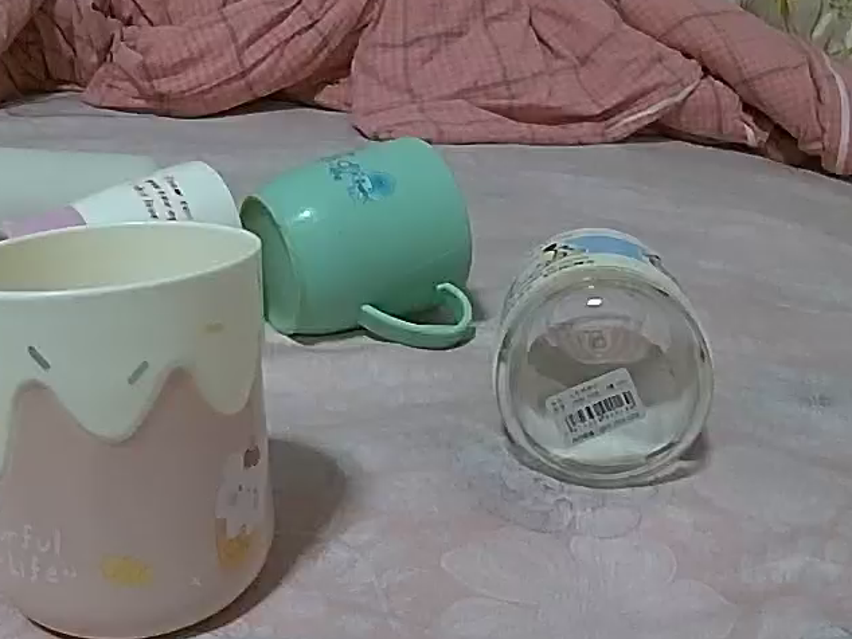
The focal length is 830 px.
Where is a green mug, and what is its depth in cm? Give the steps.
Position in the image: (366, 242)
Opposite edges: (339, 154), (385, 339)
Span in pixels = √((385 − 339)² + (339 − 154)²) = 191 px
Actual span ≈ 9.2 cm
Distance = focal length × actual span ÷ span in pixels = 830 × 9.2 ÷ 191 = 40.0 cm
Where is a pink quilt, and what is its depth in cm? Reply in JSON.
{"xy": [433, 35], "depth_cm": 97.1}
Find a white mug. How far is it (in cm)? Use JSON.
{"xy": [97, 363], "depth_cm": 15.7}
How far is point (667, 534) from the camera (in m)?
0.272
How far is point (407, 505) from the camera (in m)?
0.269
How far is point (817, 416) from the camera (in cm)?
37.6
